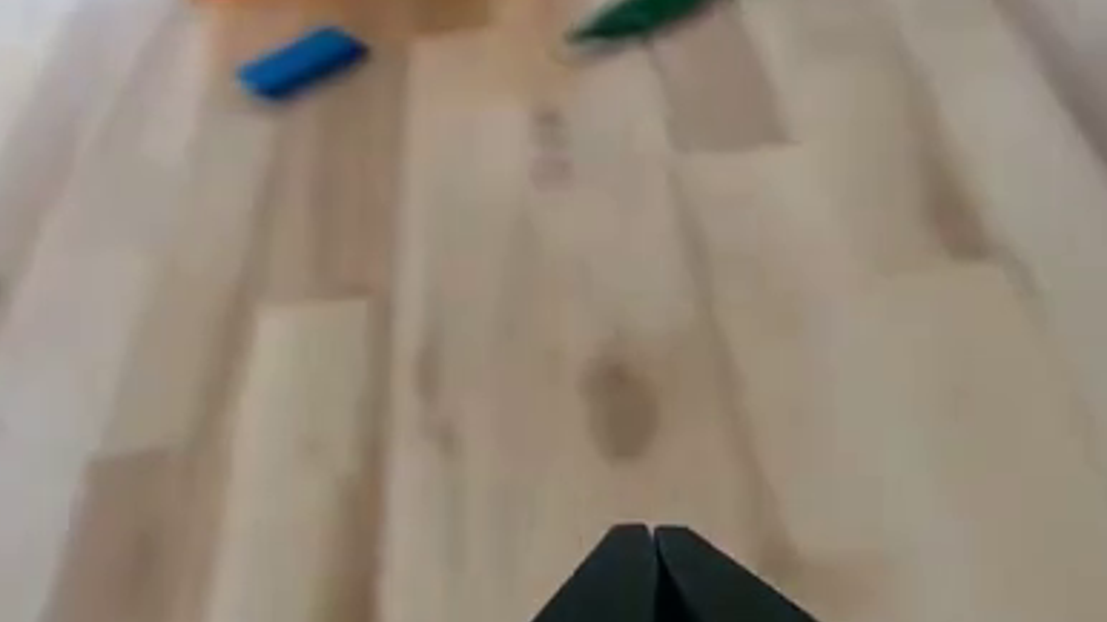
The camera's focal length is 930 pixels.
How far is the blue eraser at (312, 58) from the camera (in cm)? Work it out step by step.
True span ≈ 4.8 cm
Edges: (247, 91), (355, 37)
Span in the image = √((355 − 247)² + (91 − 37)²) = 121 px
Depth = focal length × true span ÷ span in the image = 930 × 4.8 ÷ 121 = 36.9 cm
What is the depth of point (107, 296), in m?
0.307
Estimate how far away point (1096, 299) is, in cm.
25.9
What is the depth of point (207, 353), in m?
0.286
